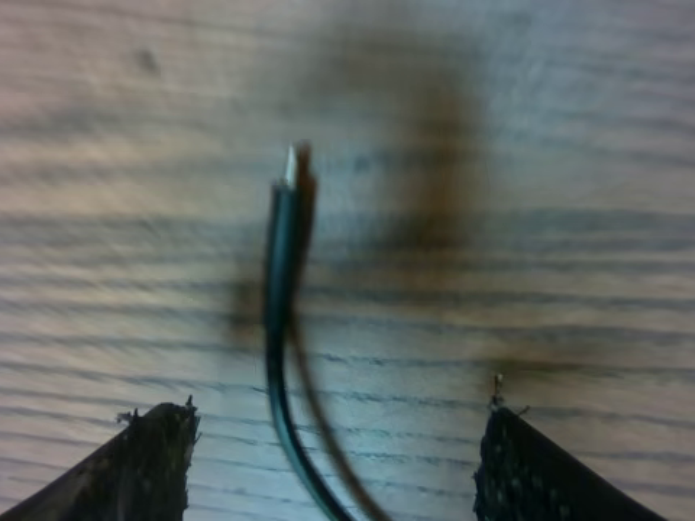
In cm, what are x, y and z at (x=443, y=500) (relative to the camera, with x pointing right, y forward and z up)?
(2.4, 11.7, -6.0)

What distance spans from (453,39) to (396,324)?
0.197 feet

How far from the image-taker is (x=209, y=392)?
11.7 centimetres

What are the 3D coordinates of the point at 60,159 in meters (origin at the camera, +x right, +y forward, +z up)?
(-0.066, 0.106, 0.023)

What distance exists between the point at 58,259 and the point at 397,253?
0.268 ft

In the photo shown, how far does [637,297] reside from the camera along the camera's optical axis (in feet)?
0.32

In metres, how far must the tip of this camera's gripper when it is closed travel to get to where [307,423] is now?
0.02

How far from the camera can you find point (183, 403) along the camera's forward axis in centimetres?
11.9

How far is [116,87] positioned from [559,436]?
12.6cm

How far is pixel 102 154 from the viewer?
0.10m

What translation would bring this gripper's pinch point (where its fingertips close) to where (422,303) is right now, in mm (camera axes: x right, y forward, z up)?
(18, 10, 25)

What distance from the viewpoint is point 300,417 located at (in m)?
0.12

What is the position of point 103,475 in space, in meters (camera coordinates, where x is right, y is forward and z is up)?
(-0.033, 0.063, -0.029)

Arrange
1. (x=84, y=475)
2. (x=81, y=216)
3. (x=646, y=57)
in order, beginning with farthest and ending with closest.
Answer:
1. (x=81, y=216)
2. (x=646, y=57)
3. (x=84, y=475)

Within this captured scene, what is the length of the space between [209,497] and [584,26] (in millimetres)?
140

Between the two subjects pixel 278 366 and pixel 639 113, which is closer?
pixel 639 113

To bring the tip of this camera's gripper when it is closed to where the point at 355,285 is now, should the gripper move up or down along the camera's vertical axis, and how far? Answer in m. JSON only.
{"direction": "up", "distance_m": 0.029}

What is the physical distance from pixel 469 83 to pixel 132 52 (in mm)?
70

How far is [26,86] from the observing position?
0.337 ft

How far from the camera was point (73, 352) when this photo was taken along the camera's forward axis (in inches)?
4.69

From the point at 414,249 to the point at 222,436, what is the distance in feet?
0.23

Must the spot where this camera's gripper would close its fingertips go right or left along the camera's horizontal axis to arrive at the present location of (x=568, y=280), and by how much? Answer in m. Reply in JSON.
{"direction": "right", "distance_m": 0.048}

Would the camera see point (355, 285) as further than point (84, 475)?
Yes

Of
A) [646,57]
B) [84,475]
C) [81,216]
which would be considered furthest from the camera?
[81,216]

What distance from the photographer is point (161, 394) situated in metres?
0.12

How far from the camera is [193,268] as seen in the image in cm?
10.9
